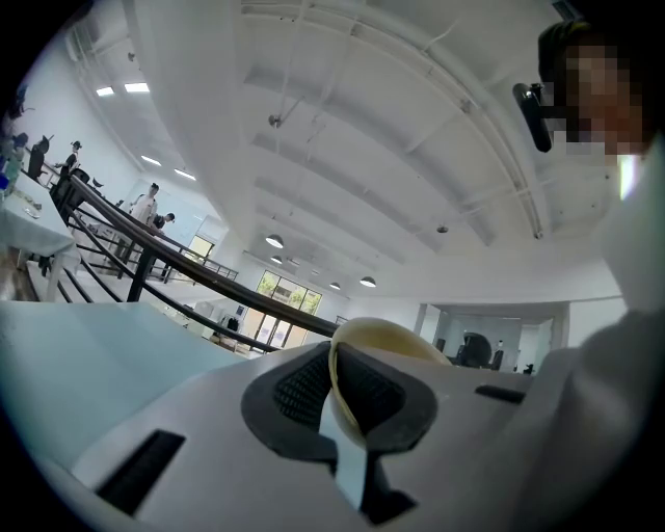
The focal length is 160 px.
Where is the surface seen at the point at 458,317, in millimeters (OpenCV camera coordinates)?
(4580, 1864, 4626)

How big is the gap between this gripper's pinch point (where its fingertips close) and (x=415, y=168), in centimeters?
302.1

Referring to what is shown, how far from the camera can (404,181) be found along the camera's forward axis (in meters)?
2.754

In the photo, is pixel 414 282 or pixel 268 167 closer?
pixel 268 167

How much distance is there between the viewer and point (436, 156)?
1.965 meters

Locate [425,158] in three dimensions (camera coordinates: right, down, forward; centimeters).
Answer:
(156.4, -179.7, 209.6)

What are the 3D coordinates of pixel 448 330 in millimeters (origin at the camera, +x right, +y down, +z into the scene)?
(4279, 2393, 4764)

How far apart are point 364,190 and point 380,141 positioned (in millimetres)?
1476

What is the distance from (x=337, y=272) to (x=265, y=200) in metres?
4.471

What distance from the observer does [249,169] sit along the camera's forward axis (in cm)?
371.8

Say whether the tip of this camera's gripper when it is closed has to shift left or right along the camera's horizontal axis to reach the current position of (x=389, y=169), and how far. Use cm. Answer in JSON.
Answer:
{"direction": "right", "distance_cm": 110.2}

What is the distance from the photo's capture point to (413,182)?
2.687 meters

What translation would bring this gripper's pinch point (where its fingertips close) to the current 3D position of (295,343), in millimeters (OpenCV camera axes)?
(-1892, 4006, 7524)

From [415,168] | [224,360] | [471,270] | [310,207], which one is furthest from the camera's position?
[310,207]

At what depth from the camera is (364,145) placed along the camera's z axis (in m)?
2.382

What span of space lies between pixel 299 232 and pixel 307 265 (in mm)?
1836

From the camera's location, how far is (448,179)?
87.63 inches

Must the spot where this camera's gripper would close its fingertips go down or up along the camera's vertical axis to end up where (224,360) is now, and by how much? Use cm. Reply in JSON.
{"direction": "down", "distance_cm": 31.7}

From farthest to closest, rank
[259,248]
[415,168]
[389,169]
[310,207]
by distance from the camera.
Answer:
[259,248]
[310,207]
[389,169]
[415,168]

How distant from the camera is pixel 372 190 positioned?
11.105ft

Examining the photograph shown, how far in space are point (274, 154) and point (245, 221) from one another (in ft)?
10.509

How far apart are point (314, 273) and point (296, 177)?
14.524 feet

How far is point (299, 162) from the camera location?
10.340 ft

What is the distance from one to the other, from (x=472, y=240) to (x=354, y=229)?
345.4 centimetres

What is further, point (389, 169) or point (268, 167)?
point (268, 167)

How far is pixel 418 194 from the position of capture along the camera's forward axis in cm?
291.0

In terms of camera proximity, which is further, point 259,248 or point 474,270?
point 259,248
